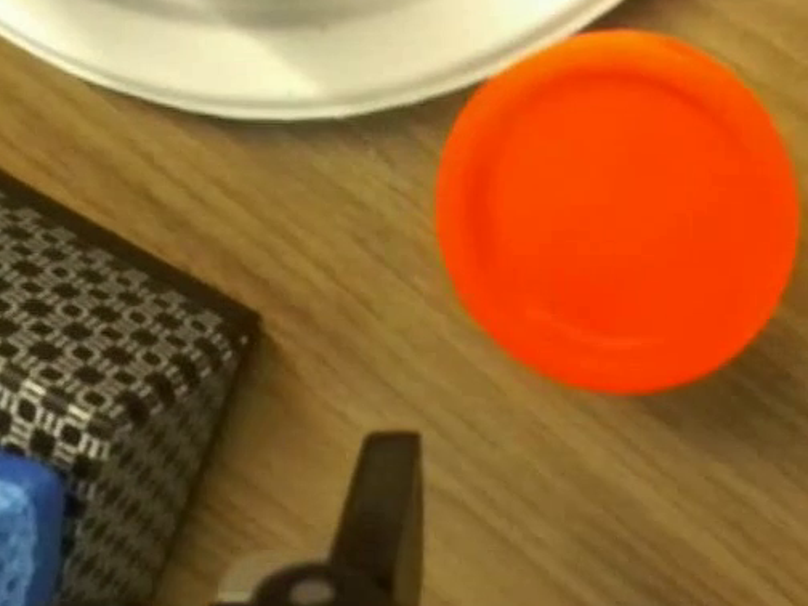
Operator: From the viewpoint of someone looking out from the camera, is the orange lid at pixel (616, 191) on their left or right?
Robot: right
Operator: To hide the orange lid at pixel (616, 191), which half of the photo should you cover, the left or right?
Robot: right
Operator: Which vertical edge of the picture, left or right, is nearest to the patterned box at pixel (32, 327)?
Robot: left
